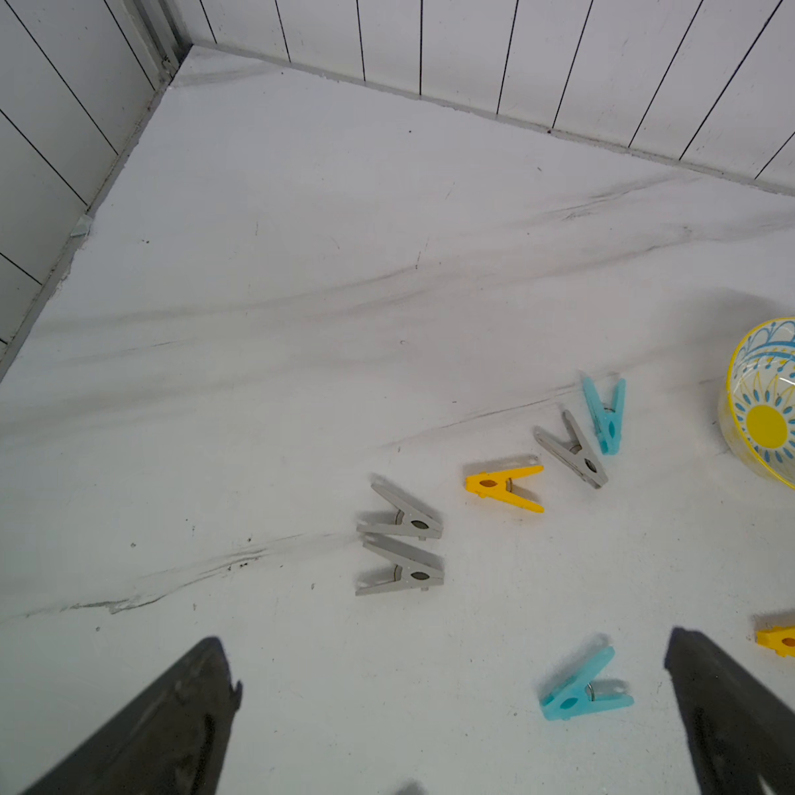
<question>Check whether the yellow plastic clothespin located at (786, 641) lies right of the TCP.</question>
<answer>Yes.</answer>
<question>Q: lateral offset of the teal-blue plastic clothespin located at (570, 702) from the end effector's fingertips. Answer in millimeters. Number only. Count right as positive.</question>
<answer>+81</answer>
<question>My camera shows the teal-blue plastic clothespin located at (570, 702); should I move up or down in this frame to point straight at it?</question>
<answer>down</answer>
